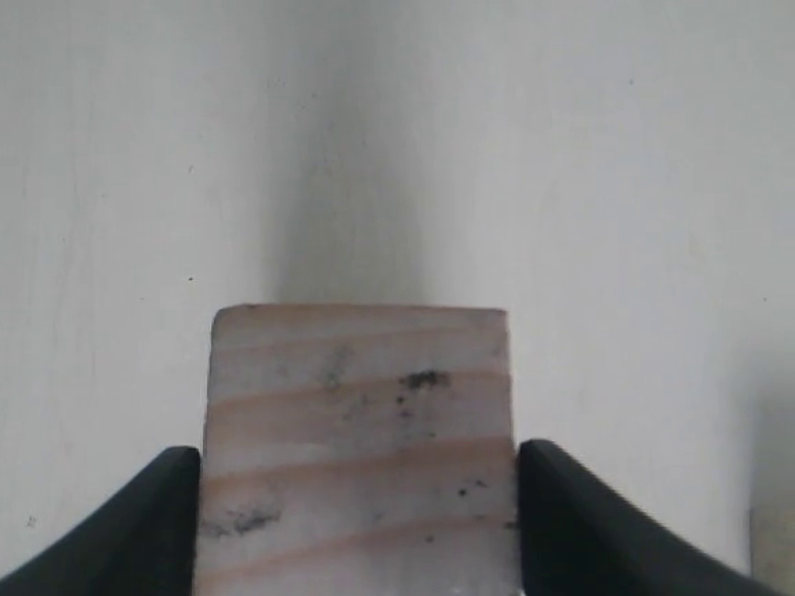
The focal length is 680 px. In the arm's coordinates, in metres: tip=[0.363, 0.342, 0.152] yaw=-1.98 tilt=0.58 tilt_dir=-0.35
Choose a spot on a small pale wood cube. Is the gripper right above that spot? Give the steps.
Small pale wood cube: at (358, 502)
Spot straight below the gripper: (360, 496)
Offset right in the picture ≈ 0.000 m
Offset up in the picture ≈ 0.000 m
Picture right, in the arm's axes = (cos(yaw), sin(yaw)) = (cos(-1.98), sin(-1.98)) = (-0.398, -0.917)
Picture up, in the arm's axes = (-sin(yaw), cos(yaw)) = (0.917, -0.398)
Move = offset right · picture right + offset up · picture up = 0.000 · (-0.398, -0.917) + 0.000 · (0.917, -0.398) = (0.000, 0.000) m
New position = tip + move = (0.363, 0.342) + (0.000, 0.000) = (0.363, 0.342) m
Length of the move = √(0.000² + 0.000²) = 0.000 m
Lined up (within 0.02 m)? 0.000 < 0.02, so yes
